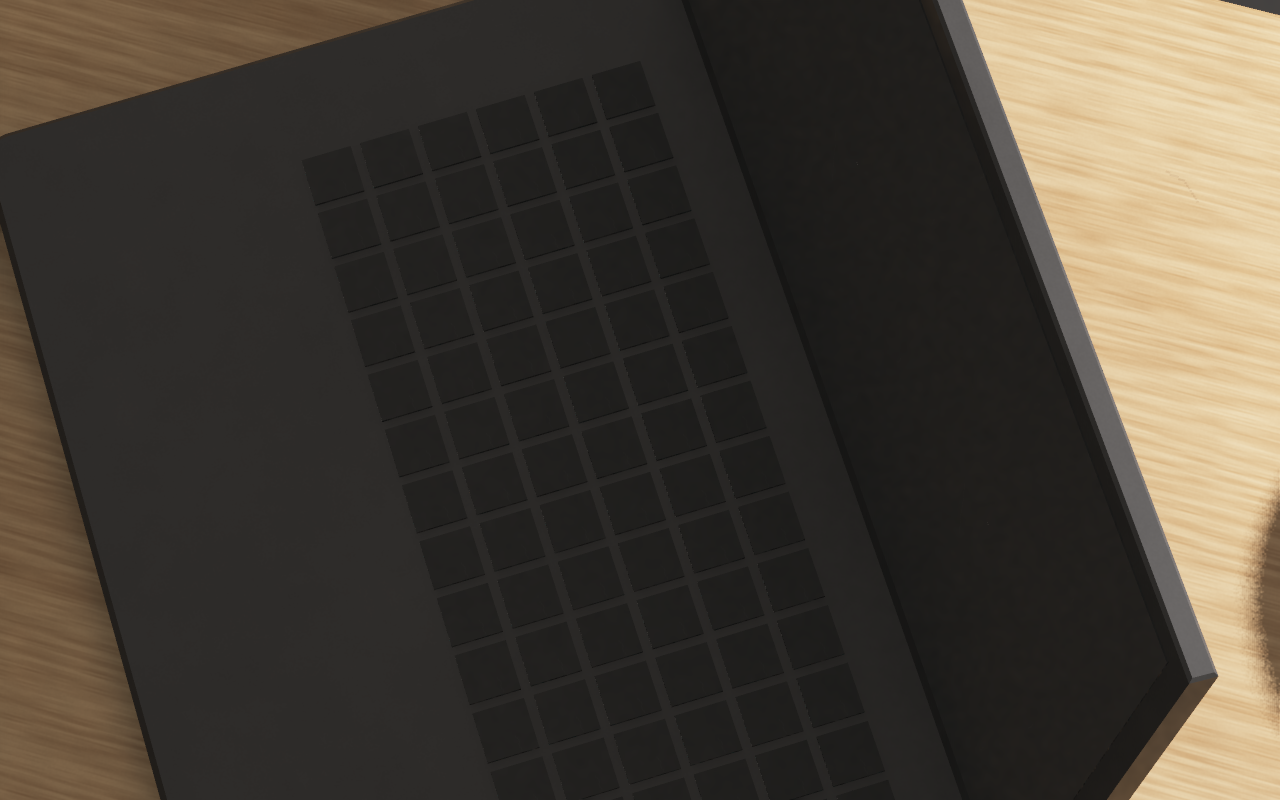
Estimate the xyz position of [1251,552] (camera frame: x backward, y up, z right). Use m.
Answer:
(-1.307, -0.046, 0.185)

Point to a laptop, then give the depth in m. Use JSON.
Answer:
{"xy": [598, 418], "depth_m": 1.318}

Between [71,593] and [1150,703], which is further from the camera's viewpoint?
[71,593]

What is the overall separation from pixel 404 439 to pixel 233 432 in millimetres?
53

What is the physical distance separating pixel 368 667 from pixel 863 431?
16.4 centimetres

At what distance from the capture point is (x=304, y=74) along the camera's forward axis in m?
1.364

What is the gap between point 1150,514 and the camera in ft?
3.556

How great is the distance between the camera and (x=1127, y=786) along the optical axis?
114.0 cm

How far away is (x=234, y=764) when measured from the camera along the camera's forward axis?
128.1 cm

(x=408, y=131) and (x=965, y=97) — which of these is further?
(x=408, y=131)

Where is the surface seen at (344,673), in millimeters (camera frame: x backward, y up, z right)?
(-1290, -82, -88)

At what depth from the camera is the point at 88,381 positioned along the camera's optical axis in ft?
4.356

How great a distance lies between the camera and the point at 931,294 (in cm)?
119.2

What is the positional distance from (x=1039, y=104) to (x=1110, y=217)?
44 millimetres

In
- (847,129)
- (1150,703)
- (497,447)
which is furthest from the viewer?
(497,447)

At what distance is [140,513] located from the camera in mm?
1311

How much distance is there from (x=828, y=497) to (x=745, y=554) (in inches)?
1.22

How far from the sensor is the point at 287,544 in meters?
1.306
